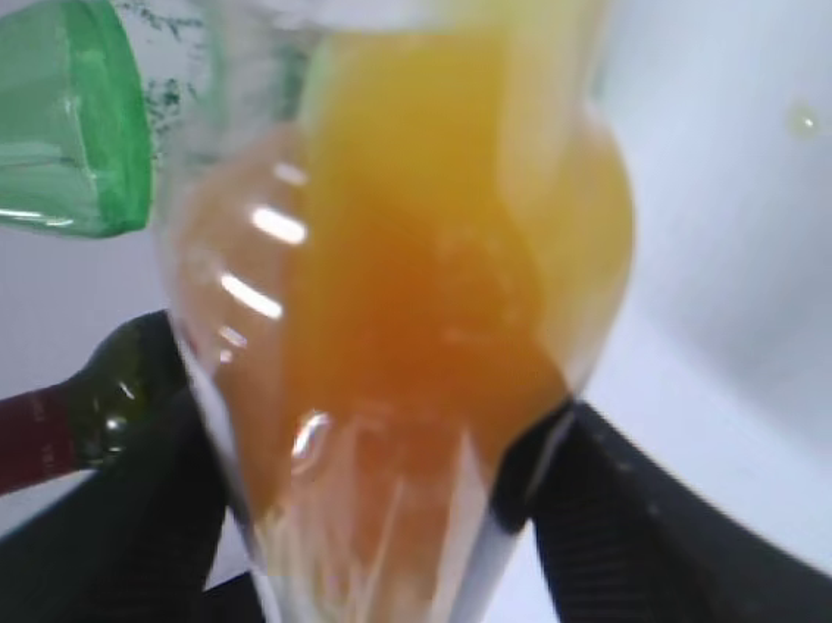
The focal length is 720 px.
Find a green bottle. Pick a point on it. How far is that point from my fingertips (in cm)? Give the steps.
Where the fingertips would meet: at (375, 435), depth ≈ 12.0 cm
Green bottle: at (33, 122), depth ≈ 16.3 cm
Ahead = object depth - fingertip depth = 16.3 - 12.0 = 4.3 cm
Right of the fingertips ≈ -7.6 cm
Down from the fingertips ≈ -5.9 cm
Straight-line distance = sqrt(ahead^2 + right^2 + down^2) = sqrt(4.3^2 + (-7.6)^2 + (-5.9)^2) = 10.5 cm
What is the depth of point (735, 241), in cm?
20.9
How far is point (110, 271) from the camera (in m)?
0.404
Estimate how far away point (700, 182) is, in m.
0.215
